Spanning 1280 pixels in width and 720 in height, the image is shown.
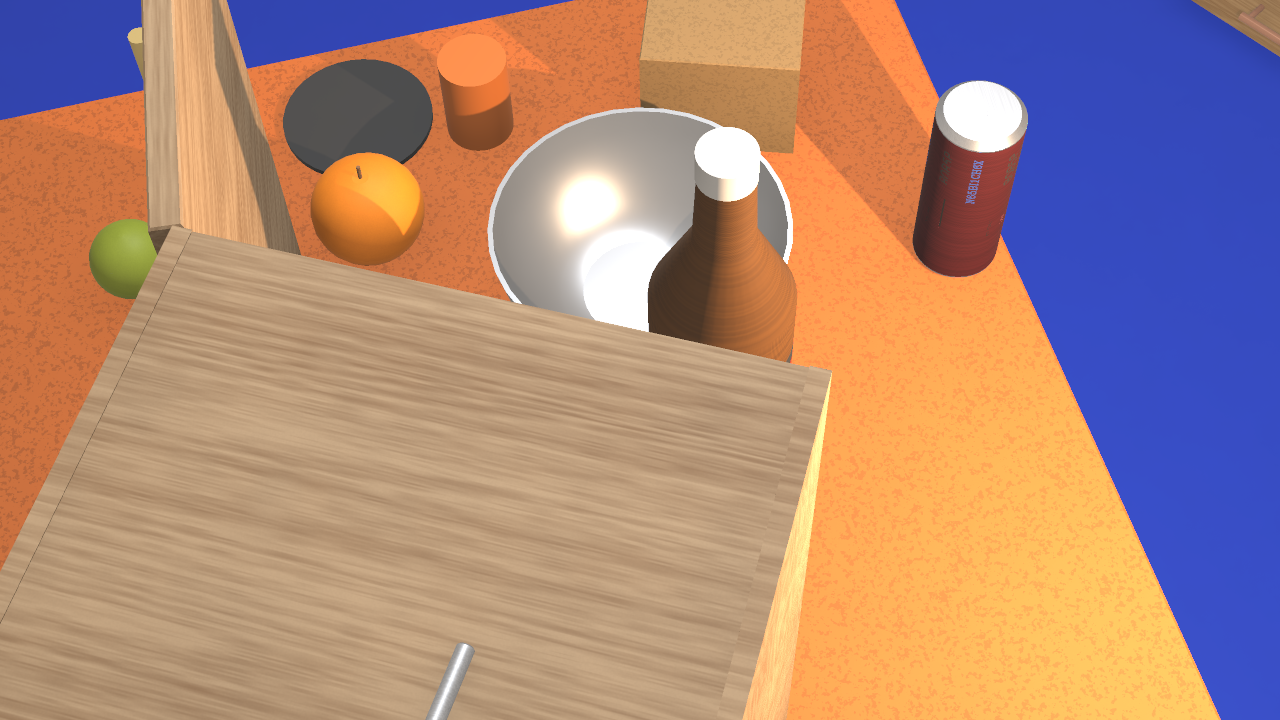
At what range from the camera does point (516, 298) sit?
1098mm

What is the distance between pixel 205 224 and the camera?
806mm

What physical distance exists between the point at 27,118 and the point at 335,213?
0.866 feet

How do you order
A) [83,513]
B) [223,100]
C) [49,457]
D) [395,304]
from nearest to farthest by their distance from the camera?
1. [83,513]
2. [395,304]
3. [223,100]
4. [49,457]

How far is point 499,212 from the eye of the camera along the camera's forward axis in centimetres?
113.9

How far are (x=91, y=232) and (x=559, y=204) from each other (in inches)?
11.98

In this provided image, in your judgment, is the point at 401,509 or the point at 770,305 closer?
the point at 401,509

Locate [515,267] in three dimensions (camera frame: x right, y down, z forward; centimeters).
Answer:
(-7.6, -5.6, 115.0)

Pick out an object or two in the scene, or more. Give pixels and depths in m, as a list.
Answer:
- cylinder [475, 91]: 1.196 m
- ball [122, 257]: 1.149 m

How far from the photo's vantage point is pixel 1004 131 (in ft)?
3.534

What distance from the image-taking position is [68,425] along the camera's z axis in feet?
3.741

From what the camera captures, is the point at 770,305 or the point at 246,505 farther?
the point at 770,305

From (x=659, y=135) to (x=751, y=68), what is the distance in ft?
0.231

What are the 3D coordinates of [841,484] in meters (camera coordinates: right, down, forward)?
(0.118, 0.073, 1.110)

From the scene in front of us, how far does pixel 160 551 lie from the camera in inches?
26.36

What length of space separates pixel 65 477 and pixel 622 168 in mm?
571

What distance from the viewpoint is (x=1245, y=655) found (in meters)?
1.959

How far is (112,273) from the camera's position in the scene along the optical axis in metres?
1.152
